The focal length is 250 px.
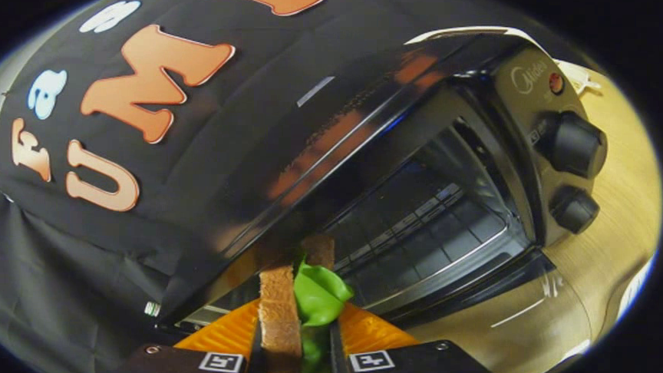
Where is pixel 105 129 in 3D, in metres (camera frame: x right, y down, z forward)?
(-0.546, -0.192, 0.420)

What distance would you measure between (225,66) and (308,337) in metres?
0.54

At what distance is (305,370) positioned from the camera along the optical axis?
80mm

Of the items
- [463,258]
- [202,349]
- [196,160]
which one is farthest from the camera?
[196,160]

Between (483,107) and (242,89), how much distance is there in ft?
1.67

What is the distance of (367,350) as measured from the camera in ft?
0.24

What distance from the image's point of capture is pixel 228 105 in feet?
1.63

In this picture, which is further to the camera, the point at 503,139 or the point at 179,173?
the point at 179,173

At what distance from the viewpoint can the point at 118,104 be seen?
394mm

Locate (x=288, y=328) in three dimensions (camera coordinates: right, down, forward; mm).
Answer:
(-16, 67, 87)

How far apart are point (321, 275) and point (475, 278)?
0.14m

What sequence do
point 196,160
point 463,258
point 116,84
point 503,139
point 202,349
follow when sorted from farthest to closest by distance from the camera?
point 196,160, point 116,84, point 463,258, point 503,139, point 202,349

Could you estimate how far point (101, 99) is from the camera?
0.36 m

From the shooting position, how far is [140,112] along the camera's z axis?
433 mm

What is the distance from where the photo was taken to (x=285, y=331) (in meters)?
0.09

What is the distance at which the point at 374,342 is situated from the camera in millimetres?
78

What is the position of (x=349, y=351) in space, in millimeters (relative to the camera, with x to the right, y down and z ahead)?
(9, 68, 73)

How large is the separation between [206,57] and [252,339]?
54.6 cm

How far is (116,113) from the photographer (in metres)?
0.41

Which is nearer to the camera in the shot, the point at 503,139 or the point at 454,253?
the point at 503,139

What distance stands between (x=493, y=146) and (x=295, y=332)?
0.13 meters

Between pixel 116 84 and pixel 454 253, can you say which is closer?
pixel 454 253

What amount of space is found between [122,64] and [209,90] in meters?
0.23
